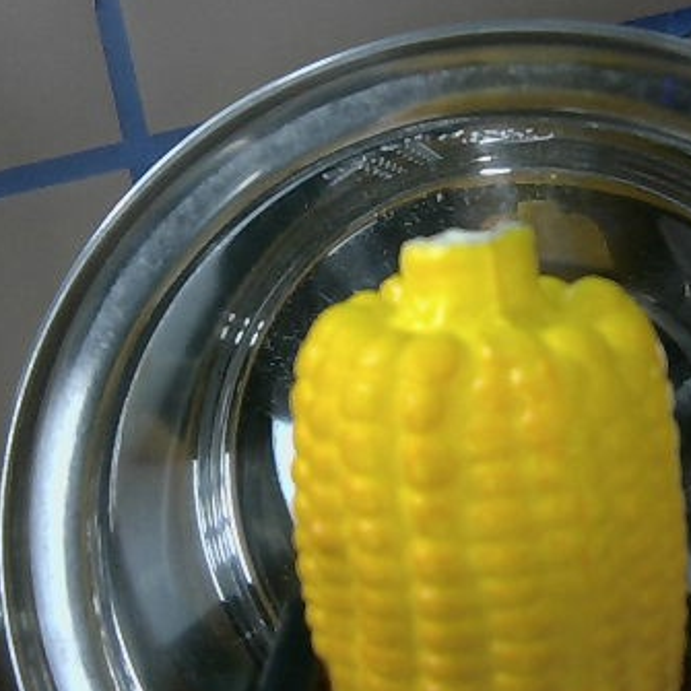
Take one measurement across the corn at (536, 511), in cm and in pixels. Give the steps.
Actual span ≈ 5.2 cm
Edge pixels: (295, 519), (680, 507)
Apparent span = √((680 − 295)² + (519 − 507)²) = 385 px
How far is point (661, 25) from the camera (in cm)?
32.1
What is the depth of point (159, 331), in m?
0.245
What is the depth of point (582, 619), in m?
0.121
